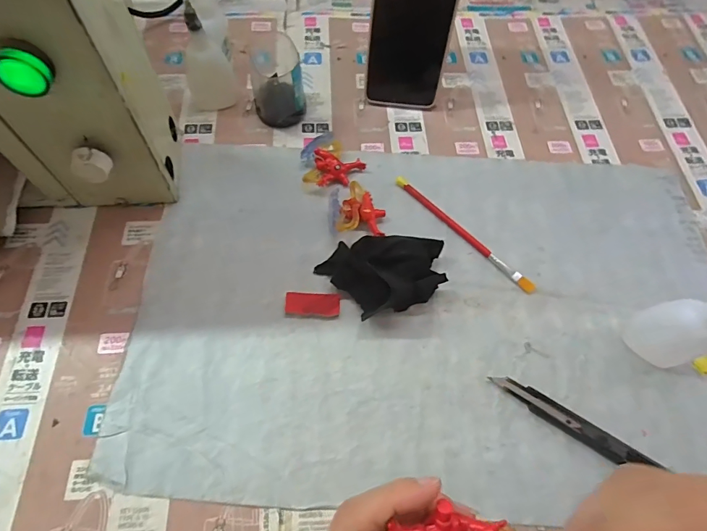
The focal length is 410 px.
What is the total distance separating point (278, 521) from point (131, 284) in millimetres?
213

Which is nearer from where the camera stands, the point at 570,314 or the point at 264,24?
the point at 570,314

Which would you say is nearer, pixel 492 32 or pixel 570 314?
pixel 570 314

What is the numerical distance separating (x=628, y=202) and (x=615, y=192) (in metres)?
0.015

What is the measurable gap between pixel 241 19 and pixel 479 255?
400 millimetres

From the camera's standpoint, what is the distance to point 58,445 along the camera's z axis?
0.278 meters

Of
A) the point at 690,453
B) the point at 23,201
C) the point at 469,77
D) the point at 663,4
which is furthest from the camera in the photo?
the point at 663,4

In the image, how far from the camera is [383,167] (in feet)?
1.309

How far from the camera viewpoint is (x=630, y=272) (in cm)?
36.2

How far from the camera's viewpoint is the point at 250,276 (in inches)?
13.51

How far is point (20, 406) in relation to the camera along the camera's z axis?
28.9cm

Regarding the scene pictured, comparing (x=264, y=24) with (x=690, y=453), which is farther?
(x=264, y=24)

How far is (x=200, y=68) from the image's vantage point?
38.5cm

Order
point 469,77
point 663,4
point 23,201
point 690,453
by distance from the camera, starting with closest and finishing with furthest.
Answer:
point 690,453 < point 23,201 < point 469,77 < point 663,4

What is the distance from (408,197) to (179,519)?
306 mm

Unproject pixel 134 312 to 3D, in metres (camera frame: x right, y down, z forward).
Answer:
(-0.174, 0.037, 0.324)

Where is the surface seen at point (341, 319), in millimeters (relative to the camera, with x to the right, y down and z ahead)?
(-10, 43, 329)

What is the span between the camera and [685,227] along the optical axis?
1.253 ft

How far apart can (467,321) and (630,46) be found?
416 mm

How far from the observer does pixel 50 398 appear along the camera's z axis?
0.293 meters

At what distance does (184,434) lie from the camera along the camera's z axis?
0.938ft

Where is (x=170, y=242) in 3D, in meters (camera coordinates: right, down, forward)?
(-0.159, -0.020, 0.353)

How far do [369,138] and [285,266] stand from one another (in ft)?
0.544
